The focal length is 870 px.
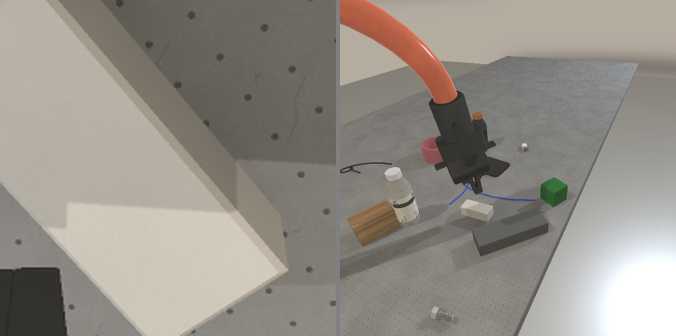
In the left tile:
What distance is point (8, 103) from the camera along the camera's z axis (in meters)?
0.145

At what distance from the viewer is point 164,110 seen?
15.2cm

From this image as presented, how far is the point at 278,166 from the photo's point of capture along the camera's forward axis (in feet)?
0.572

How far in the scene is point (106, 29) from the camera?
0.502 ft
